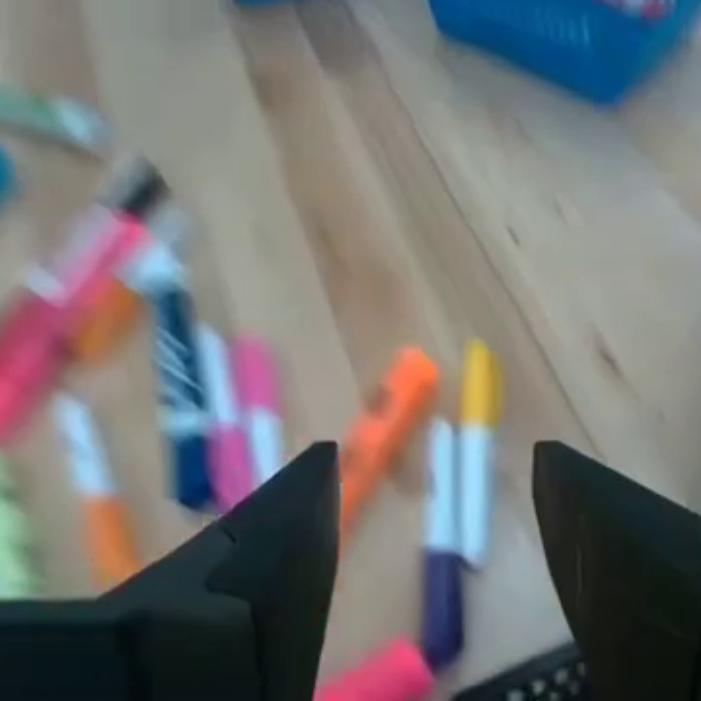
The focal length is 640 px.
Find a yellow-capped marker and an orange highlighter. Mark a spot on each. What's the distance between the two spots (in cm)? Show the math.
Yellow-capped marker: at (483, 382), depth: about 25.2 cm
Orange highlighter: at (398, 407), depth: about 24.3 cm
Offset across the image: about 3.6 cm
Depth offset = 25.2 - 24.3 = 0.9 cm
Distance = sqrt(offset across the image^2 + depth offset^2) = sqrt(3.6^2 + 0.9^2) = 3.7 cm
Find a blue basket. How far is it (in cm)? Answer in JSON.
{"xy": [592, 47], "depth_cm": 31.6}
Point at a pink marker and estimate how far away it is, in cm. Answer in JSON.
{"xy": [254, 363], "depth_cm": 26.3}
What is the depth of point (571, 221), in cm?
30.4
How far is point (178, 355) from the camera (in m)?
0.262
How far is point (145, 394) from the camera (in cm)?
27.2
